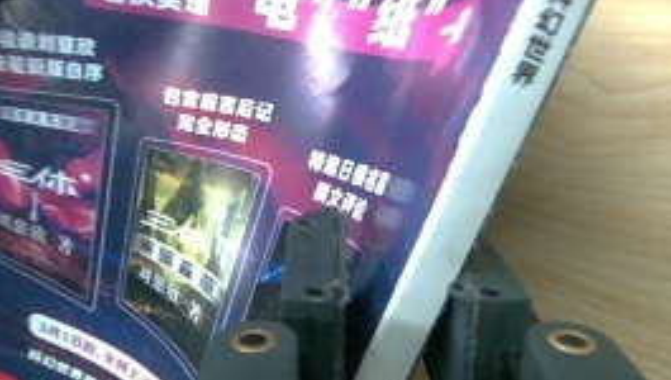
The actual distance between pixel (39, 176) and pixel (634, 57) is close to 20.5 cm.
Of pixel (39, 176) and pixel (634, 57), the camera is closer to pixel (39, 176).
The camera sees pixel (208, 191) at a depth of 14.6 cm.
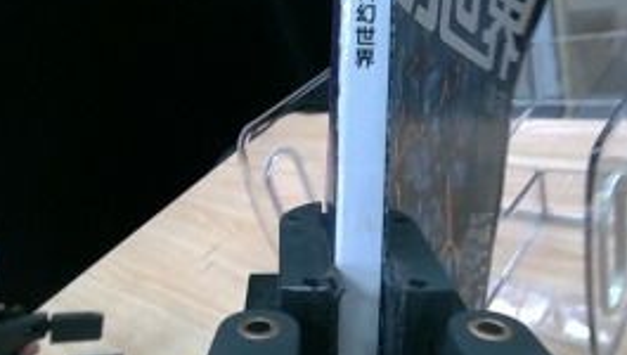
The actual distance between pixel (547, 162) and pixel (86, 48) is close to 130.8 cm.
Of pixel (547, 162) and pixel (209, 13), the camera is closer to pixel (547, 162).
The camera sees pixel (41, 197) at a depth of 132.6 cm.
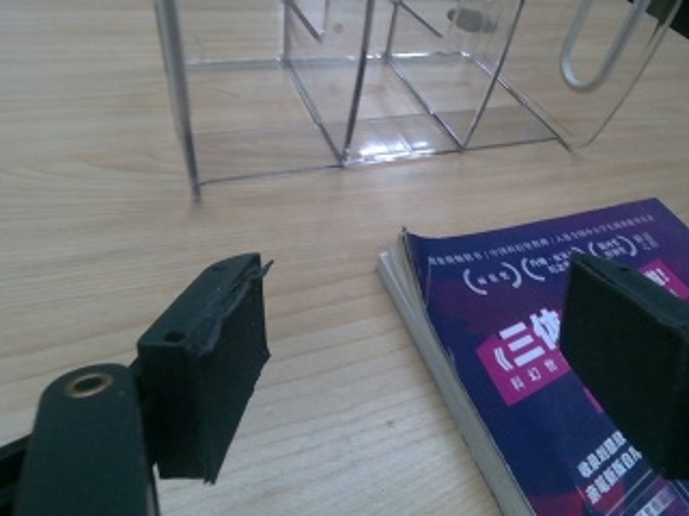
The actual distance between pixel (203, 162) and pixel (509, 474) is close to 20.1 cm.
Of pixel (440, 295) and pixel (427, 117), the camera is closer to pixel (440, 295).
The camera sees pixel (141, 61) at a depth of 30.2 cm.
